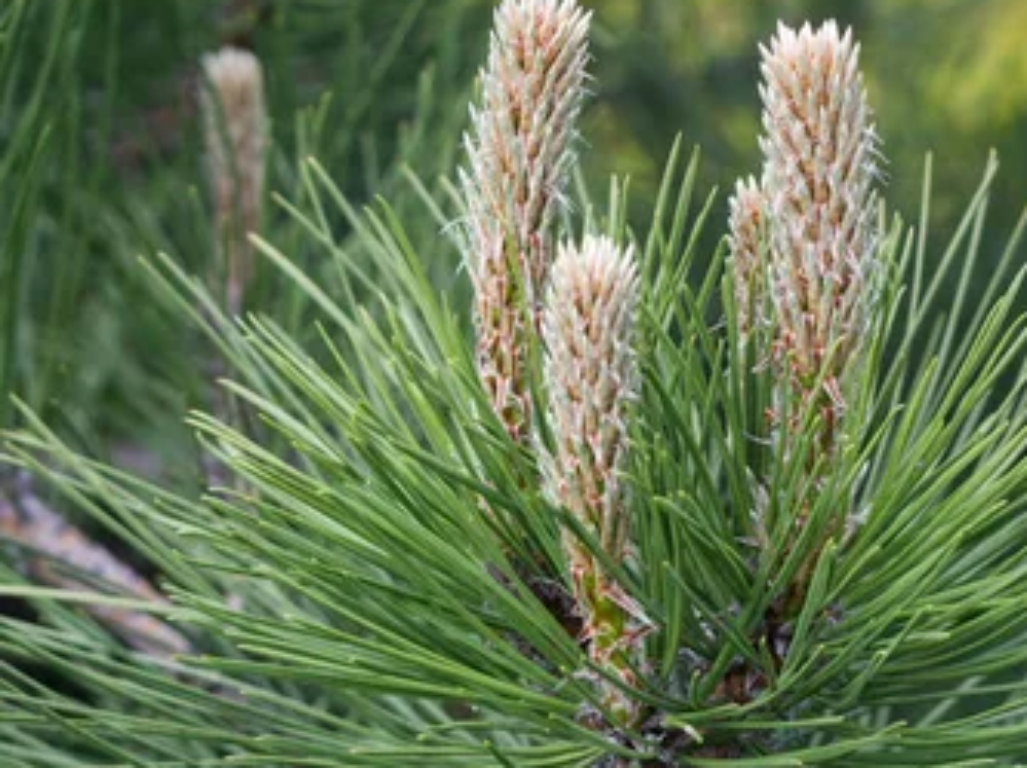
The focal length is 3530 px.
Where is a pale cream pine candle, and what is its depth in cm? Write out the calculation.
Pixel: (593, 436)
Endpoints: (587, 239), (618, 714)
Span in pixels = sqrt((618 - 587)^2 + (714 - 239)^2) = 476 px
True span ≈ 8.0 cm
Distance from the camera = focal length * true span / span in pixels = 3530 * 8.0 / 476 = 59.3 cm
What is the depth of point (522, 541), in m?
0.63
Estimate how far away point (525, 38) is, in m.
0.60
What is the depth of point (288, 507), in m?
0.63
